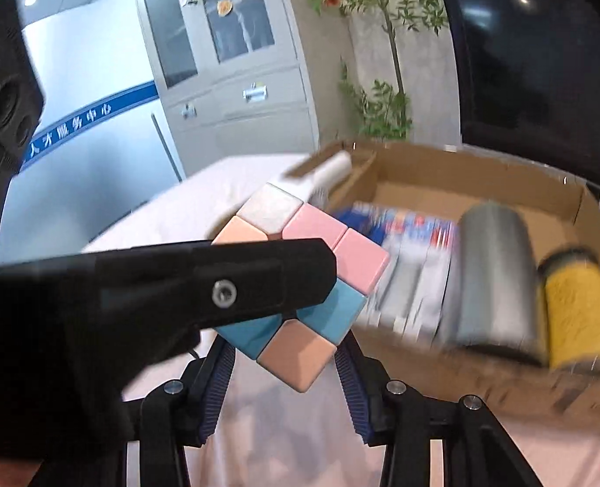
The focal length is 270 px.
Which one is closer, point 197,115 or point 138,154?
point 197,115

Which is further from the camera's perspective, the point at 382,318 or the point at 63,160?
the point at 63,160

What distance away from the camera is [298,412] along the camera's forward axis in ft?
0.544

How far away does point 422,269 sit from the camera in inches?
7.54

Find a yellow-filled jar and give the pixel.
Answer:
[580, 314]

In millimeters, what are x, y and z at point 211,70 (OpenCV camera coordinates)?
(-327, -679, 844)

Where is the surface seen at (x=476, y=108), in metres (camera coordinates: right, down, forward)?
(0.488, -0.375, 0.549)

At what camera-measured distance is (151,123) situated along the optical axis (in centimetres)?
116.9

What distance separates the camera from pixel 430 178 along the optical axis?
1.249ft

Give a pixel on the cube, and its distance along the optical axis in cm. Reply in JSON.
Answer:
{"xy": [334, 311], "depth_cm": 9.0}

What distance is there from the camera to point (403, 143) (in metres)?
0.378

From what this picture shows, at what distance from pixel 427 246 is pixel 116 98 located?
4.773ft

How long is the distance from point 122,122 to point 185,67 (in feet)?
1.593

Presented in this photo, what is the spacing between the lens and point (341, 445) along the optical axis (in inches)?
5.45

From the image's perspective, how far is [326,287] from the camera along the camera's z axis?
3.01 inches

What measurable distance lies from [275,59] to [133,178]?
3.388 feet

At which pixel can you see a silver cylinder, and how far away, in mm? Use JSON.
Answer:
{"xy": [493, 279], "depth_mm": 135}

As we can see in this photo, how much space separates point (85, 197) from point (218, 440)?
152.1 centimetres

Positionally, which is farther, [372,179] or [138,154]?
[138,154]

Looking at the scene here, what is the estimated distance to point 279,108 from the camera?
0.802 meters
